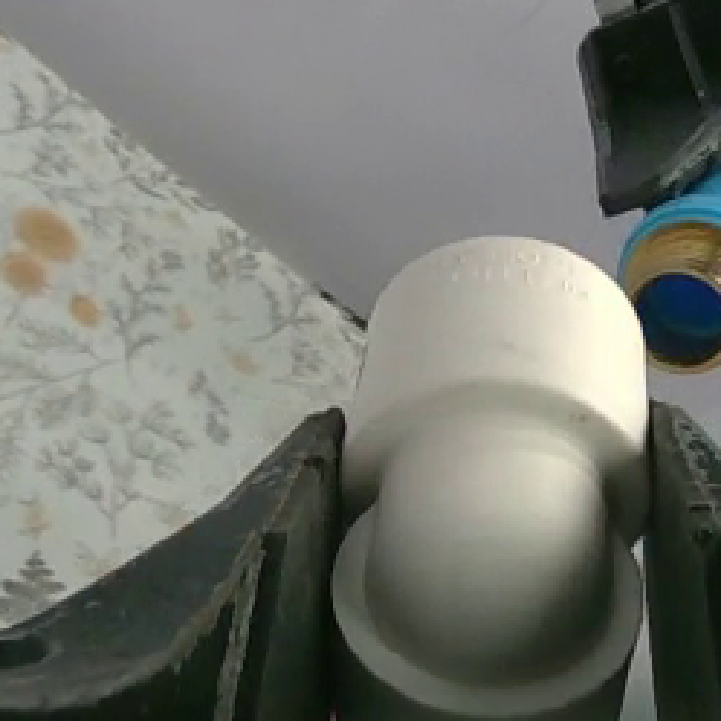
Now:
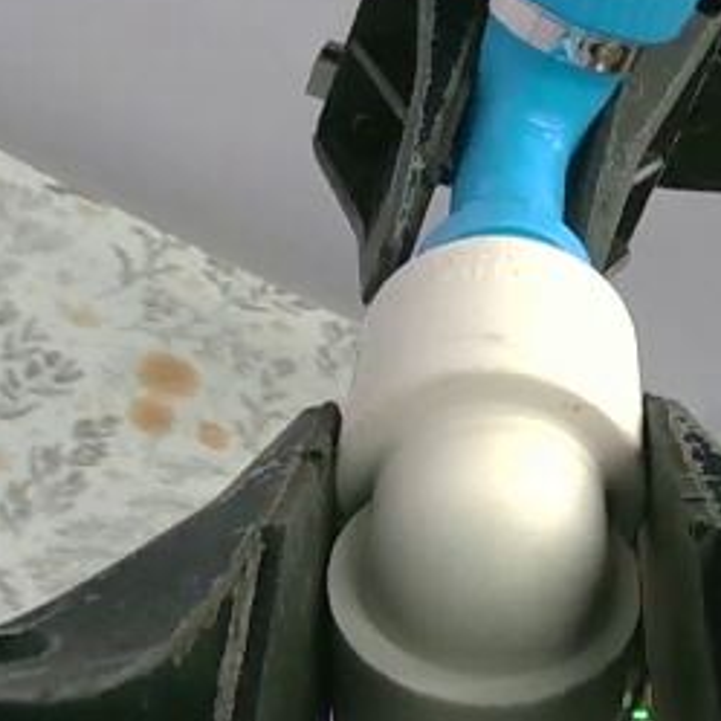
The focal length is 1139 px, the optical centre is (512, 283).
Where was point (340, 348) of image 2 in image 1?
[233, 258]
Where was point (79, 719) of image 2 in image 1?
on the gripper
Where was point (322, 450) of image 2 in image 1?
on the gripper
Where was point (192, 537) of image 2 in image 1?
on the gripper
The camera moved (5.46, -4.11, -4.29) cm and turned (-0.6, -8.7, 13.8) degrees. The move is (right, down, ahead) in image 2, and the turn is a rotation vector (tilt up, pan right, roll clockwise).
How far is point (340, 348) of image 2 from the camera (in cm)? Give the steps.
Same point in image 1: (233, 258)
Lens distortion: small
Corrected for the turn = (233, 258) rotated by (0.6, 8.7, -13.8) degrees = (410, 292)
Parallax in x = 410 - 340 = 70 px
Pixels from centre = 410 - 512 = -102 px
Depth = (focal length · move right - pixels from centre · move ahead) / parallax = (1139 · 5.46 - (-102) · (-4.29)) / 70 = (6218.94 - 437.58) / 70 = 5781.36 / 70 = 82.6 cm
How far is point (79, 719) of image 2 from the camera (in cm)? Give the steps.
Same point in image 1: it moves with the camera, so can't triangulate
Depth by eye ≈ 5.3 cm
